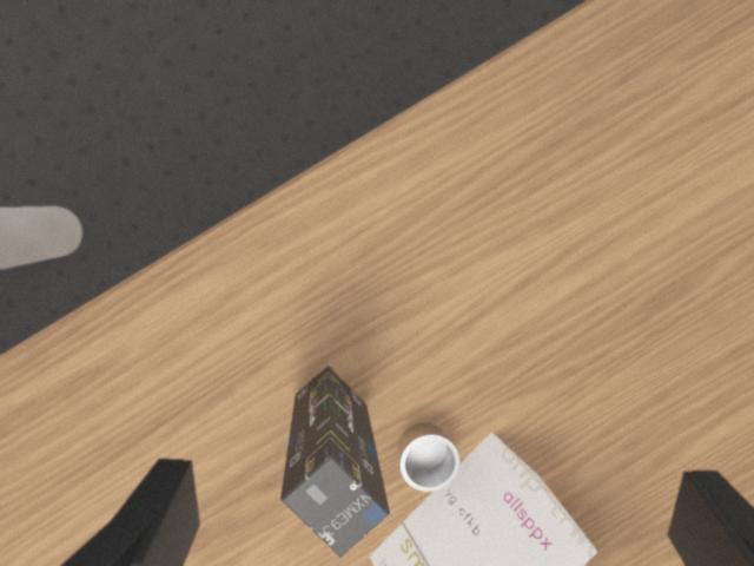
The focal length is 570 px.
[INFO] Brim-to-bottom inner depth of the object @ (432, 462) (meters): 0.017 meters
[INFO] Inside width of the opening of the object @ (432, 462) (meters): 0.026 meters
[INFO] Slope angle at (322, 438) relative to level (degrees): 90°
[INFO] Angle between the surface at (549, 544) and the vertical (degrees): 29°
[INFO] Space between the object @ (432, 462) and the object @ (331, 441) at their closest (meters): 0.024 meters
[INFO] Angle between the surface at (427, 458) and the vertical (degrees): 90°
